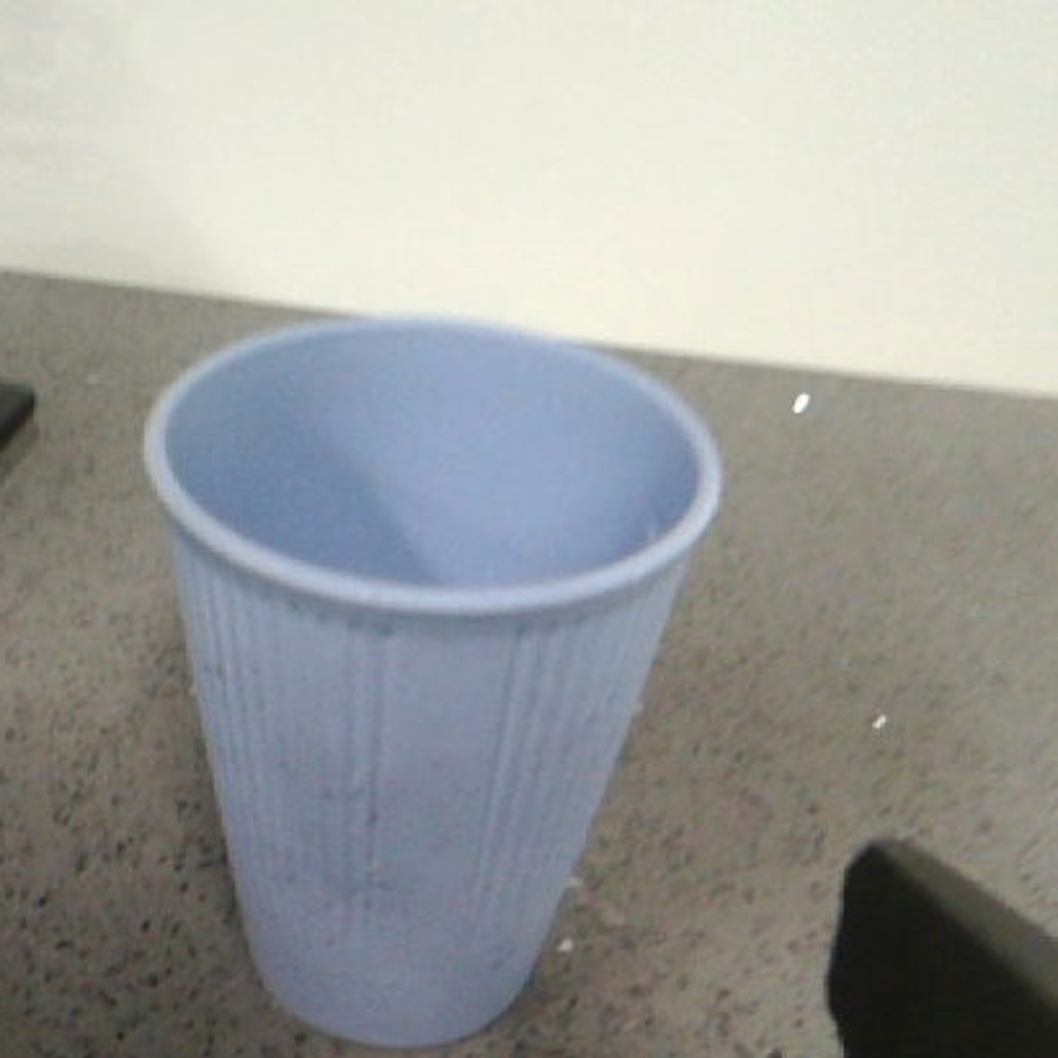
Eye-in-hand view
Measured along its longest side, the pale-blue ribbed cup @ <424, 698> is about 11.1 cm.
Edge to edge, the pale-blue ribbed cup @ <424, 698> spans 7.0 cm.
